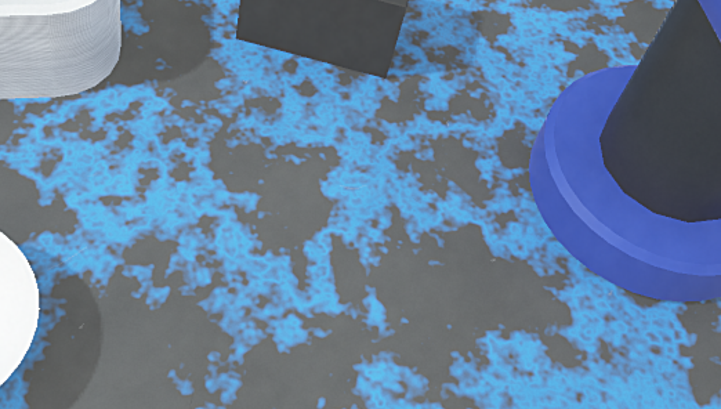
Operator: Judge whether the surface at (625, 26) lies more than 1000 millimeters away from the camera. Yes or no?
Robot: no
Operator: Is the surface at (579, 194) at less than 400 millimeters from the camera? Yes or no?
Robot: no
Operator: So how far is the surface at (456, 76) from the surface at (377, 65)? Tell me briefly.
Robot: Straight line: 50 millimeters.
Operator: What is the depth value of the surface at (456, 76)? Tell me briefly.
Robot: It's 630 millimeters away.
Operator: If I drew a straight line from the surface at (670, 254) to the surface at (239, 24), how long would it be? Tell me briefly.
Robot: roughly 265 millimeters
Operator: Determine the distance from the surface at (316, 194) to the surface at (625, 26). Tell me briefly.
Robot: Best guess: 243 millimeters.
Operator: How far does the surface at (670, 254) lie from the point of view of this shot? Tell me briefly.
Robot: The camera is 540 millimeters from the surface at (670, 254).
